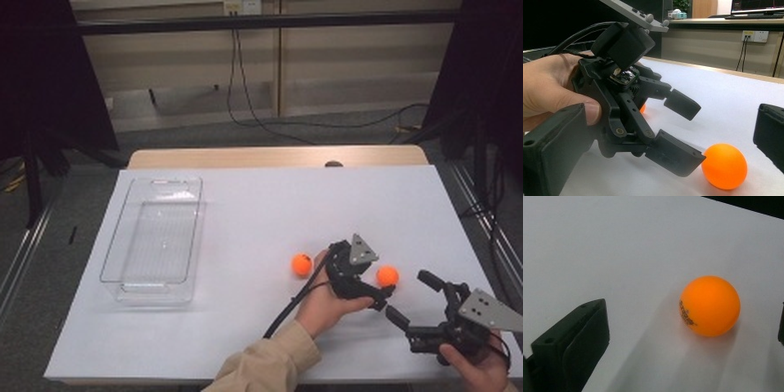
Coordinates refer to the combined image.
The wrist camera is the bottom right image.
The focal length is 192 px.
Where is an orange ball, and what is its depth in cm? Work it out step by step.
Location: (709, 306)
Edge pixels: (688, 284), (731, 327)
Apparent span = sqrt((731 - 688)**2 + (327 - 284)**2) = 61 px
Actual span ~ 3.8 cm
Depth = focal length * actual span / apparent span = 192 * 3.8 / 61 = 12.0 cm
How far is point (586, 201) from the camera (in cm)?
25.4
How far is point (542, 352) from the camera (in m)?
0.056
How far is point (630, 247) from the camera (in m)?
0.198
